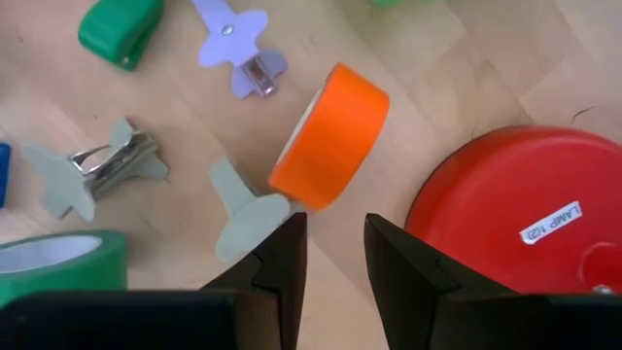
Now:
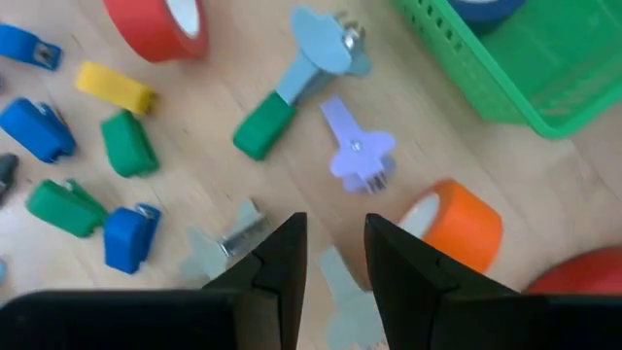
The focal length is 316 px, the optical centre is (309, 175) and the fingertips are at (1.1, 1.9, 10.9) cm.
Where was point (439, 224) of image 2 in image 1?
[319, 105]
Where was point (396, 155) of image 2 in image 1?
[286, 50]
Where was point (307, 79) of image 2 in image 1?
out of view
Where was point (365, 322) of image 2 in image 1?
[256, 229]
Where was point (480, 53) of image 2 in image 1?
out of view
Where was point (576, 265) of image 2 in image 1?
[470, 149]
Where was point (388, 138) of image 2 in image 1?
[261, 16]
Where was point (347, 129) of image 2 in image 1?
[217, 13]
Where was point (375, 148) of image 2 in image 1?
[248, 29]
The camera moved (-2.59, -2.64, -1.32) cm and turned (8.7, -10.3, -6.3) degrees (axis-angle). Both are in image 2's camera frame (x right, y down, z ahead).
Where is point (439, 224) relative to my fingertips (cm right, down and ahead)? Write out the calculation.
In image 1: (319, 105)
Lens distortion: small
Without the rotation = (319, 105) rotated by (-8.7, 10.3, 6.3) degrees = (381, 158)
Disparity in y = 158 - 224 = -66 px
Pixels from centre = 158 - 175 = -17 px
Depth = (focal length · move down - pixels from centre · move ahead) / disparity = (316 · (-2.64) - (-17) · (-1.32)) / (-66) = (-834.24 - 22.44) / (-66) = -856.68 / (-66) = 13.0 cm
Right of the camera = (x - centre x) · depth / focal length = (439 - 309) · 13.0 / 316 = 5.3 cm
Down from the camera = (y - centre y) · depth / focal length = (224 - 175) · 13.0 / 316 = 2.0 cm
From the fingertips = (right, down, depth) - fingertips = (5.3, 2.0, 13.0) - (1.1, 1.9, 10.9) = (4.2, 0.1, 2.1) cm
Between the fingers? no
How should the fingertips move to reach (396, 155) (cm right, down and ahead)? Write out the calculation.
In image 1: (286, 50)
Lens distortion: small
Without the rotation = (286, 50) rotated by (-8.7, 10.3, 6.3) degrees = (353, 104)
Disparity in y = 104 - 155 = -51 px
Pixels from centre = 104 - 175 = -71 px
Depth = (focal length · move down - pixels from centre · move ahead) / disparity = (316 · (-2.64) - (-71) · (-1.32)) / (-51) = (-834.24 - 93.72) / (-51) = -927.96 / (-51) = 18.2 cm
Right of the camera = (x - centre x) · depth / focal length = (396 - 309) · 18.2 / 316 = 5.0 cm
Down from the camera = (y - centre y) · depth / focal length = (155 - 175) · 18.2 / 316 = -1.2 cm
From the fingertips = (right, down, depth) - fingertips = (5.0, -1.2, 18.2) - (1.1, 1.9, 10.9) = (3.9, -3.1, 7.3) cm
Between the fingers? no
